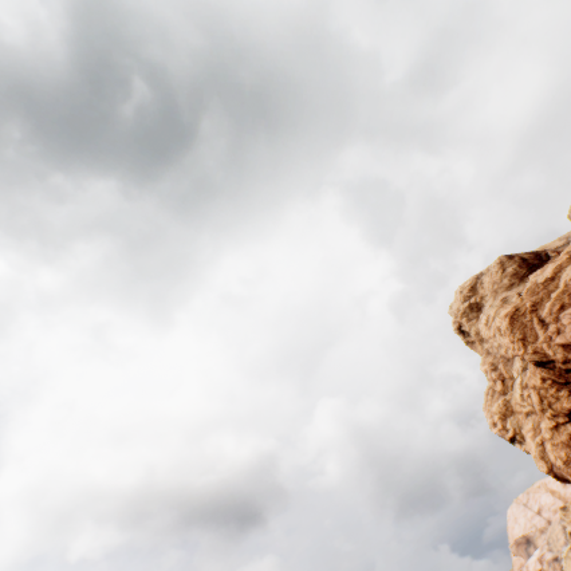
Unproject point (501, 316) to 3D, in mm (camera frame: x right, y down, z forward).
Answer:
(13414, 1873, 24006)

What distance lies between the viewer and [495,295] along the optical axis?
34.6 m

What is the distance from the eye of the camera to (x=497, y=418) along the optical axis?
90.5 ft

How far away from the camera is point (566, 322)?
68.6 ft

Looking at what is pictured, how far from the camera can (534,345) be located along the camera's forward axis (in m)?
22.1

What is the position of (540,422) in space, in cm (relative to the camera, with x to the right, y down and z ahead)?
(1499, 771, 2271)

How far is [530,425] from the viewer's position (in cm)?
2411

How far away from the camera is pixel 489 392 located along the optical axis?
29376mm

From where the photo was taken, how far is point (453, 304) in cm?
4358

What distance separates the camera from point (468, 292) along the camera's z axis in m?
37.3

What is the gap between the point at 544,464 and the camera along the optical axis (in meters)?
23.1

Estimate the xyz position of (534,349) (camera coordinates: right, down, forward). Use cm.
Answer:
(1415, 347, 2206)
